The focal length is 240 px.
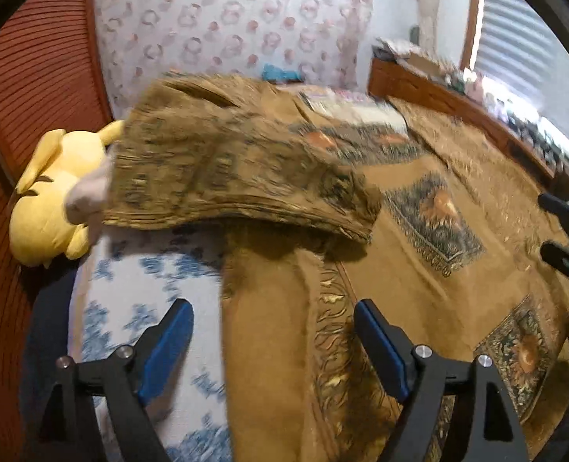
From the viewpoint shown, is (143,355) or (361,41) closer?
(143,355)

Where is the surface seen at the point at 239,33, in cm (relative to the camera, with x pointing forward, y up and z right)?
(138.7, 156.1, -32.8)

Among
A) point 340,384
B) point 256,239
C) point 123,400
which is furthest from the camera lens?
point 256,239

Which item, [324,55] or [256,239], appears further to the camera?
[324,55]

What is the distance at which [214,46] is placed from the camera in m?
1.411

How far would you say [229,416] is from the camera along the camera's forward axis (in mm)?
82

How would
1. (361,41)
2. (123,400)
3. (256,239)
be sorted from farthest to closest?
(361,41)
(256,239)
(123,400)

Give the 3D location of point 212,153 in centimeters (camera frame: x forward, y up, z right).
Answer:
(13.5, 4.7, -4.3)

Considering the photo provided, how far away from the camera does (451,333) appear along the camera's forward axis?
106 mm

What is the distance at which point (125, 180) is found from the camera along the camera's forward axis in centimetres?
13.1

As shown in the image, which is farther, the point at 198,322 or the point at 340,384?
the point at 198,322

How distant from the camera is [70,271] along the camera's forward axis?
0.359 m

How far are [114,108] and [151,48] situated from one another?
0.609 meters

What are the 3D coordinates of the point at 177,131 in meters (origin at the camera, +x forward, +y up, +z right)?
(0.139, 0.067, -0.070)

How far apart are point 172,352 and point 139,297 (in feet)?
0.202

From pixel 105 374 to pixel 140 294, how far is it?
0.263 ft

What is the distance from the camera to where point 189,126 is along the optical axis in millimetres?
140

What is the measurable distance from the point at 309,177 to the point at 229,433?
14.1 cm

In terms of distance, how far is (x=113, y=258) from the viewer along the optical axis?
134 millimetres

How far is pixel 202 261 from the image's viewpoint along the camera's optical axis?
0.462ft

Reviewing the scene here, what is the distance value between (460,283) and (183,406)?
17.3 centimetres

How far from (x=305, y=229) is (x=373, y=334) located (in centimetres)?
7.7

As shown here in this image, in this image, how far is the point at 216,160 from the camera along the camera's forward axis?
133 mm
